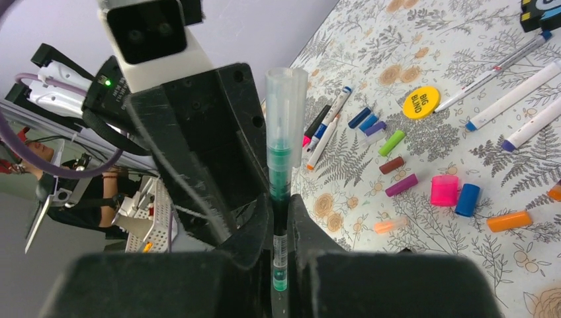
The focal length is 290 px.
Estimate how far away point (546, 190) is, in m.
0.25
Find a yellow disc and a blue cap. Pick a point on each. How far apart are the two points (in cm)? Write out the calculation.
Yellow disc: pixel (421, 103), depth ~ 38.5 cm
Blue cap: pixel (466, 205), depth ~ 27.9 cm
Offset across the image ~ 12.2 cm
Depth offset = 38.5 - 27.9 = 10.6 cm
Total distance = sqrt(offset across the image**2 + depth offset**2) = sqrt(12.2**2 + 10.6**2) = 16.2 cm
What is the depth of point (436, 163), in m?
0.34
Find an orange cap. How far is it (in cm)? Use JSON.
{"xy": [501, 223], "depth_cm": 25.3}
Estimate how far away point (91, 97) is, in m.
0.23
